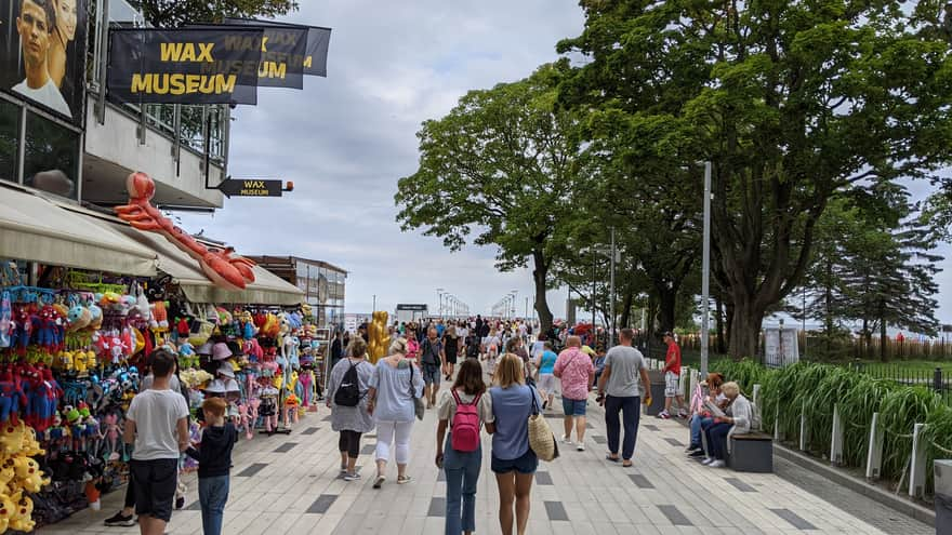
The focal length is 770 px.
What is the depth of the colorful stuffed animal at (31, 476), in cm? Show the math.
Endpoints: (15, 457), (39, 491)
Physical size ≈ 32.9 cm
Apparent size = √((39 − 15)² + (491 − 457)²) = 42 px
Distance from the camera = focal length × physical size ÷ apparent size = 770 × 32.9 ÷ 42 = 603.2 cm
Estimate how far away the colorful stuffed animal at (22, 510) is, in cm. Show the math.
Endpoints: (23, 493), (23, 531)
Physical size ≈ 29.6 cm
Apparent size = 531 − 493 = 38 px
Distance from the camera = focal length × physical size ÷ apparent size = 770 × 29.6 ÷ 38 = 599.8 cm
